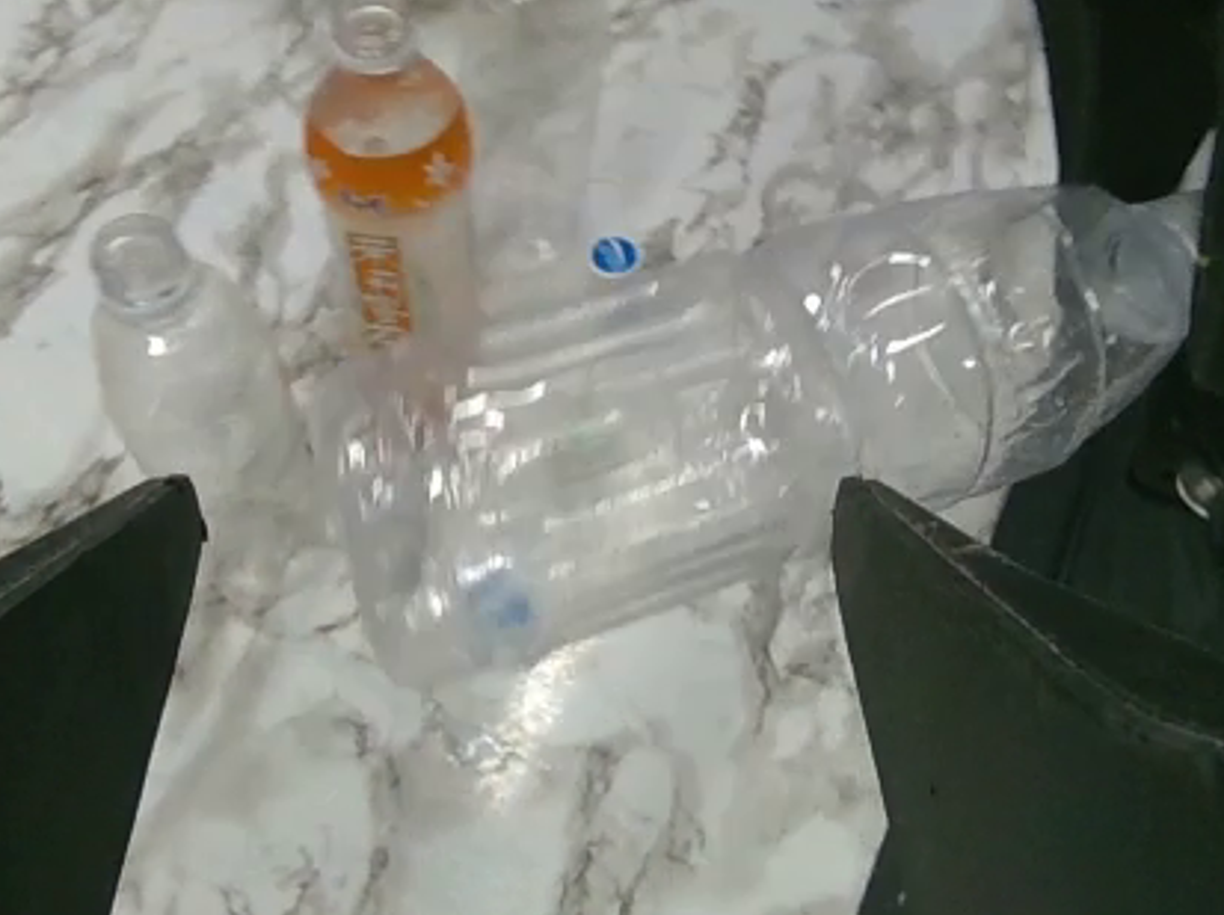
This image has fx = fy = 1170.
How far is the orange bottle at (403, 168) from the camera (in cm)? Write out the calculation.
Real span ≈ 5.8 cm
Edge pixels: (313, 170), (470, 167)
Apparent span = √((470 - 313)² + (170 - 167)²) = 157 px
Depth = focal length × real span / apparent span = 1170 × 5.8 / 157 = 43.2 cm
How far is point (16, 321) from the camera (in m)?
0.59
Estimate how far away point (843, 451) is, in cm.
21.2
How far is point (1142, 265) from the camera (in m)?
0.23
